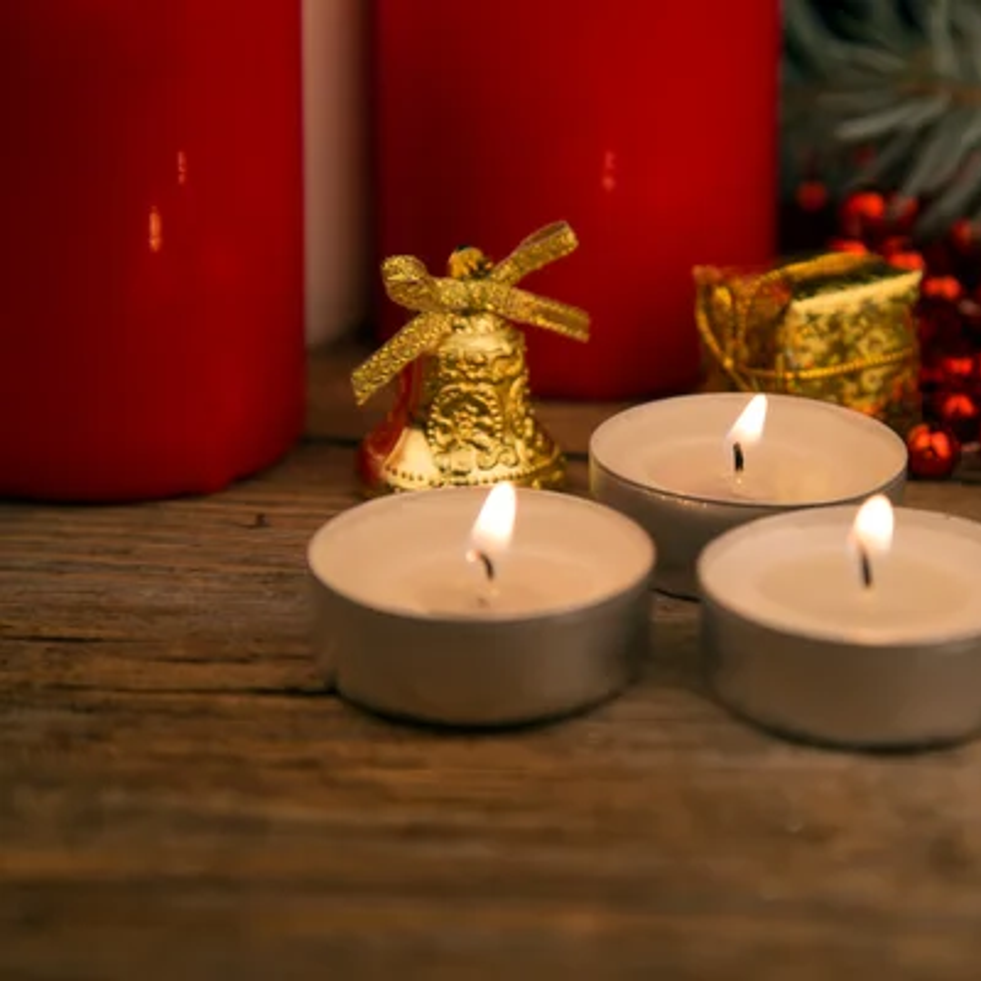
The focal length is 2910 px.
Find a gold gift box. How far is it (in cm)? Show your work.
Location: (817, 332)
Endpoints: (697, 305), (918, 354)
Size in the image = sqrt((918 - 697)^2 + (354 - 305)^2) = 226 px
True size ≈ 3.1 cm
Distance from the camera = focal length * true size / size in the image = 2910 * 3.1 / 226 = 39.9 cm
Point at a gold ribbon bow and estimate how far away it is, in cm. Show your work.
Location: (469, 305)
Endpoints: (354, 371), (575, 246)
Size in the image = sqrt((575 - 354)^2 + (371 - 246)^2) = 254 px
True size ≈ 3.2 cm
Distance from the camera = focal length * true size / size in the image = 2910 * 3.2 / 254 = 36.7 cm
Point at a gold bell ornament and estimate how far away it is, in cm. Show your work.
Location: (464, 374)
Endpoints: (425, 489), (548, 226)
Size in the image = sqrt((548 - 425)^2 + (489 - 226)^2) = 290 px
True size ≈ 3.7 cm
Distance from the camera = focal length * true size / size in the image = 2910 * 3.7 / 290 = 37.1 cm
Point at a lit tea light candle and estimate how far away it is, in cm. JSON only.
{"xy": [871, 624], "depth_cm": 32.7}
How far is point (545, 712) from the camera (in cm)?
32.2
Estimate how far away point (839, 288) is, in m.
0.394
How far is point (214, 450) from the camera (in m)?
0.379
